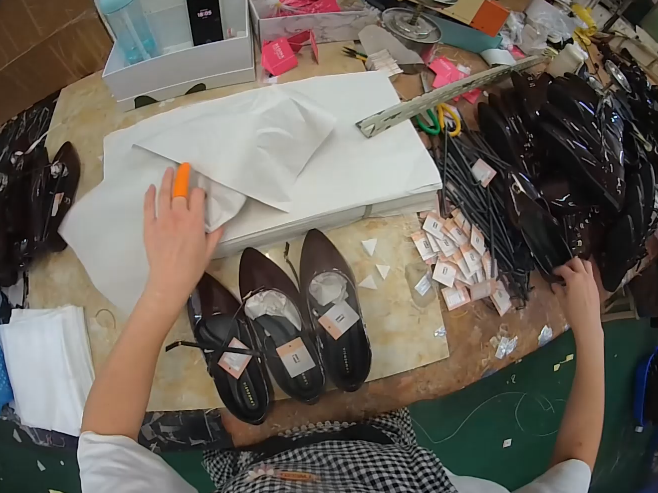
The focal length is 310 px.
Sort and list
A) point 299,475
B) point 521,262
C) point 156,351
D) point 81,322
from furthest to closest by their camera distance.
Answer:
point 521,262 → point 81,322 → point 156,351 → point 299,475

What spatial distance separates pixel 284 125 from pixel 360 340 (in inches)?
12.81

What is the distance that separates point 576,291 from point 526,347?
19.1cm

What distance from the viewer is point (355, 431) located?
1.298 feet

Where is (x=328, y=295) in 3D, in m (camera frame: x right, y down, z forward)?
(0.000, 0.070, 0.436)

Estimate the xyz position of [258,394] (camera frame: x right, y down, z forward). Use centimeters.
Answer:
(-10.3, 21.9, 40.8)

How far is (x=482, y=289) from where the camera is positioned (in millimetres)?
493

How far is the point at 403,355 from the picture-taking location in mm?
456

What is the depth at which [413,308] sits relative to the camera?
47.5cm

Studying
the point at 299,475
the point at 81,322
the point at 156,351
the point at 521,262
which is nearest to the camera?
the point at 299,475

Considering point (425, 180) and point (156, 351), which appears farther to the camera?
point (425, 180)

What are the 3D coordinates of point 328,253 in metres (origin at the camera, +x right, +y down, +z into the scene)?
(-0.001, 0.011, 0.459)

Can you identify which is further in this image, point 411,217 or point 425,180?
point 411,217

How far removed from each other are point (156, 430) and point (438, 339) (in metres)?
0.50

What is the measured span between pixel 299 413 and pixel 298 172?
0.36m

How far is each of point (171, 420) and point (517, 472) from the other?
67.48 inches

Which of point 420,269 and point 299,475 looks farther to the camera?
point 420,269

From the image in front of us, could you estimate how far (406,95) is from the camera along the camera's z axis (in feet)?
1.99

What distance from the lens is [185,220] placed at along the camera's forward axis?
1.094ft

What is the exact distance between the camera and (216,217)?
374 mm

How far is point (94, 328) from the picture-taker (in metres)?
0.40

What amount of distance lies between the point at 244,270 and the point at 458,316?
36.3 centimetres

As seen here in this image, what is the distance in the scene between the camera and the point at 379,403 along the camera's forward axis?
0.44 meters
